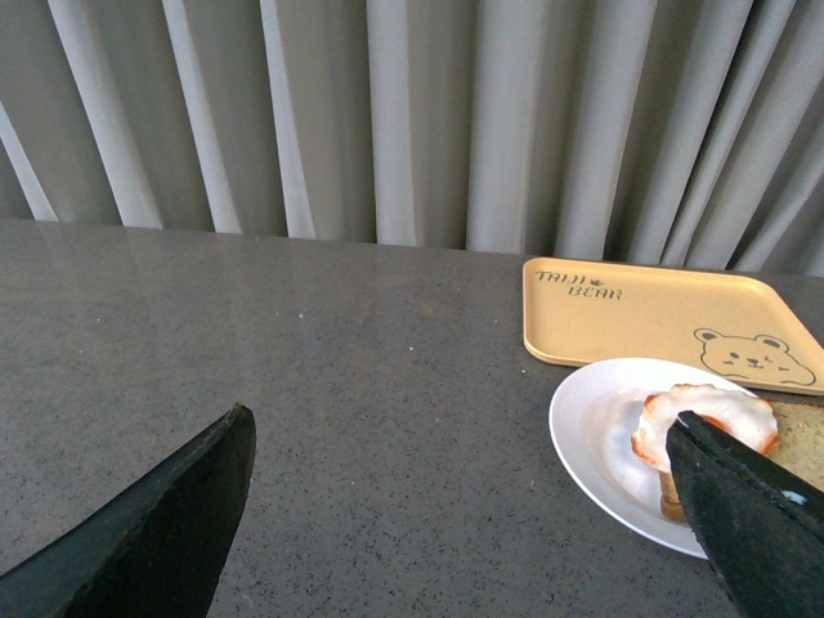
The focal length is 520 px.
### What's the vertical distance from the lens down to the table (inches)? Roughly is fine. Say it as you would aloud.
Twelve inches

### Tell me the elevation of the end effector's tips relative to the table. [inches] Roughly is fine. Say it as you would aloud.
Nine inches

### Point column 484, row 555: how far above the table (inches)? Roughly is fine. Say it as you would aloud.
Zero inches

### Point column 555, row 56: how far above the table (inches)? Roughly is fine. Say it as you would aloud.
Ten inches

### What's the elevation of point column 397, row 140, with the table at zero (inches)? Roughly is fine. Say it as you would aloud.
Six inches

